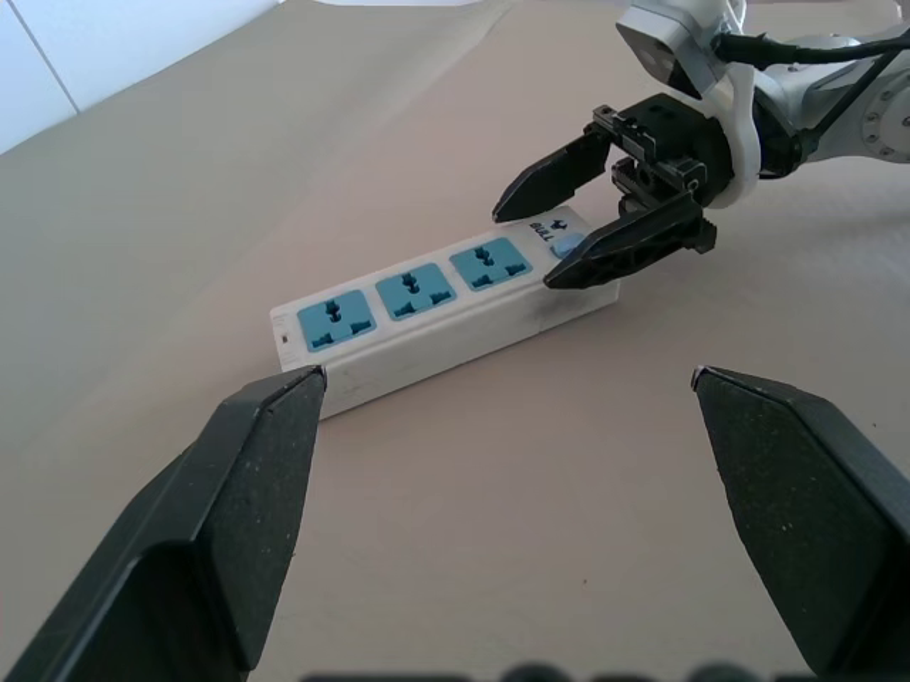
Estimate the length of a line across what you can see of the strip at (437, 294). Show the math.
Actual span ≈ 5.9 cm
Edges: (422, 254), (464, 362)
Apparent span = √((464 - 422)² + (362 - 254)²) = 116 px
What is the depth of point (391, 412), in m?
0.263
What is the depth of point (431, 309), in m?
0.260
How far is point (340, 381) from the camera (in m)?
0.253
